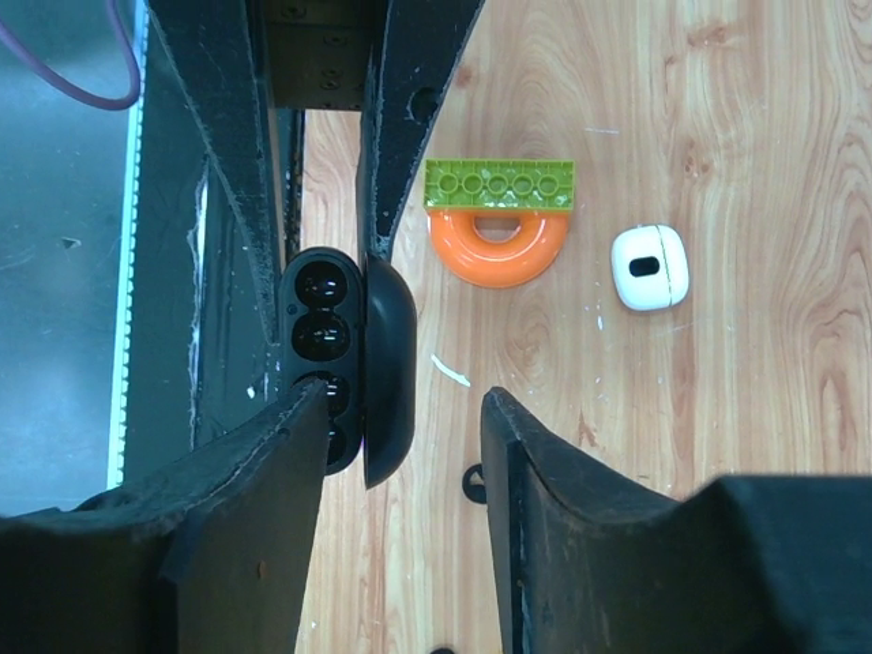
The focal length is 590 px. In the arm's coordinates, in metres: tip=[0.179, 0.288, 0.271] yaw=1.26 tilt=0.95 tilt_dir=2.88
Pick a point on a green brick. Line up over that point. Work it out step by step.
Green brick: pixel (510, 184)
Where the gripper would land: (404, 393)
Gap right in the image ≈ 0.041 m
Gap up in the image ≈ 0.124 m
Image right, in the arm's axes = (cos(yaw), sin(yaw)) = (cos(1.26), sin(1.26)) = (0.306, 0.952)
Image up, in the arm's axes = (-sin(yaw), cos(yaw)) = (-0.952, 0.306)
Move = gap right × image right + gap up × image up = 0.041 × (0.306, 0.952) + 0.124 × (-0.952, 0.306) = (-0.106, 0.077) m
New position = tip + move = (0.179, 0.288) + (-0.106, 0.077) = (0.073, 0.365) m
Length of the move = √((-0.106)² + 0.077²) = 0.131 m
Lined up already (within 0.02 m)? 0.131 ≥ 0.02, so no
